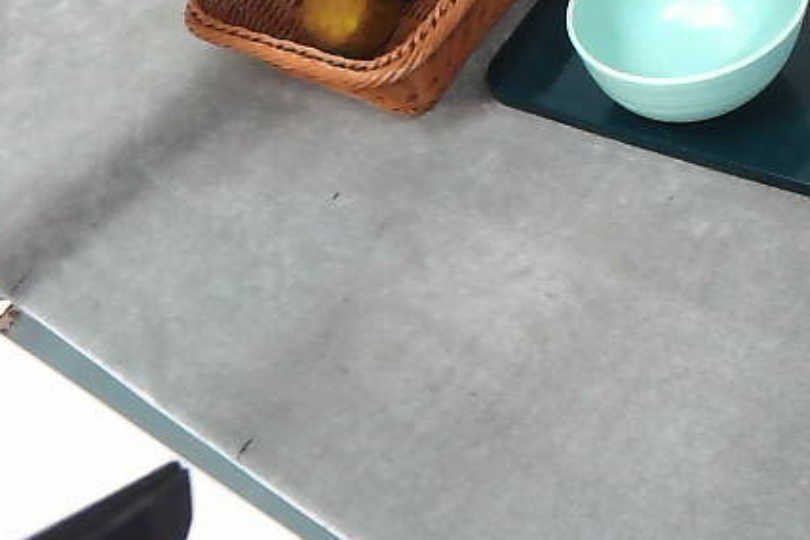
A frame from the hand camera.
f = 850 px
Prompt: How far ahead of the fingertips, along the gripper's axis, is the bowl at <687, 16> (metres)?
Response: 0.399 metres

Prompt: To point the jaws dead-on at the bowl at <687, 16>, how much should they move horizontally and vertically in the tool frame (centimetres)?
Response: Right: 10.2 centimetres and up: 3.6 centimetres

